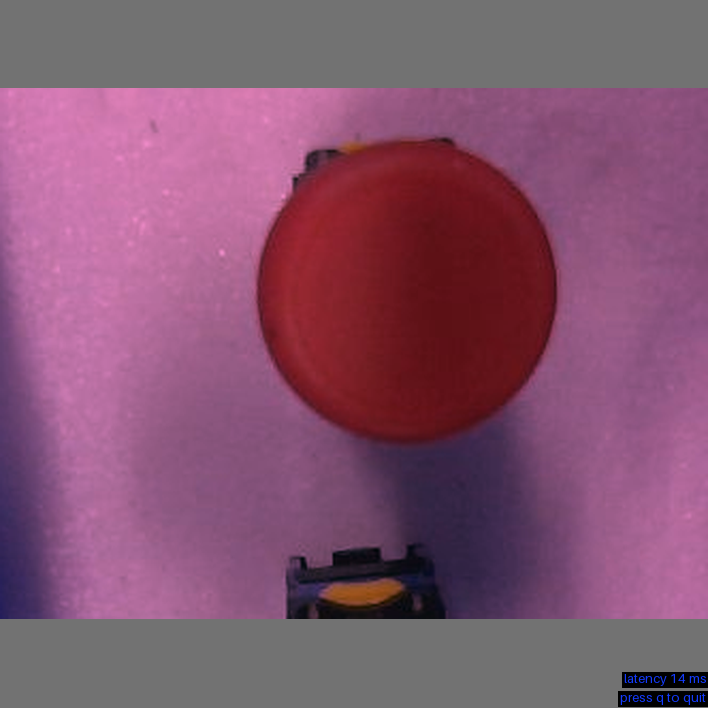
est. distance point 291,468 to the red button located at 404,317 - 3.4 inches
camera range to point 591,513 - 8.3 inches
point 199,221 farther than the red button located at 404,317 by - 2.9 inches
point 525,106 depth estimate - 7.9 inches
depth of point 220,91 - 7.7 inches
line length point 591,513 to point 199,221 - 4.0 inches
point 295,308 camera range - 4.9 inches
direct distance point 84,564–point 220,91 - 4.0 inches
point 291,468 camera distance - 8.1 inches
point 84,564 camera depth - 8.1 inches
